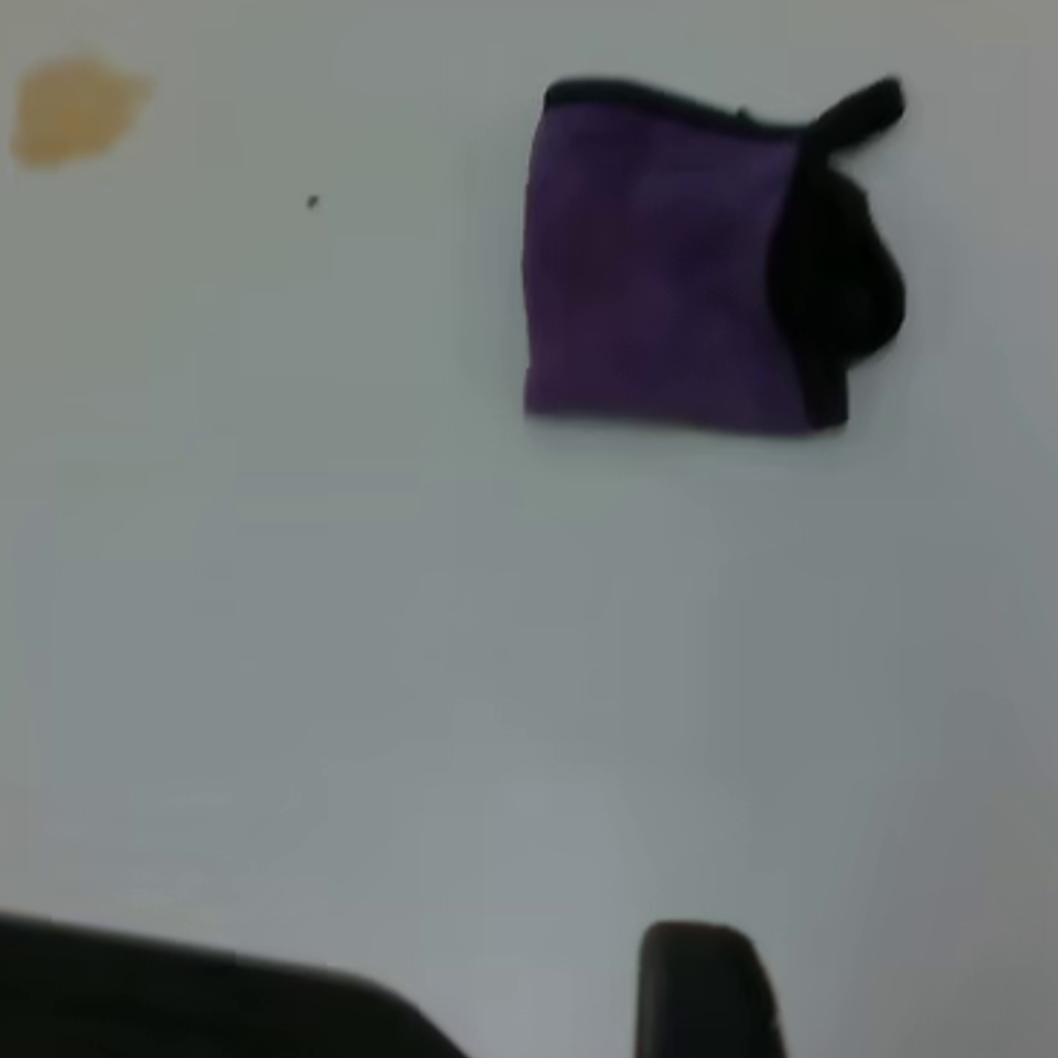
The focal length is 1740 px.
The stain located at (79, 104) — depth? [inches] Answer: about 23.3 inches
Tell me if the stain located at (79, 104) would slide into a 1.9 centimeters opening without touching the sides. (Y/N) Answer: N
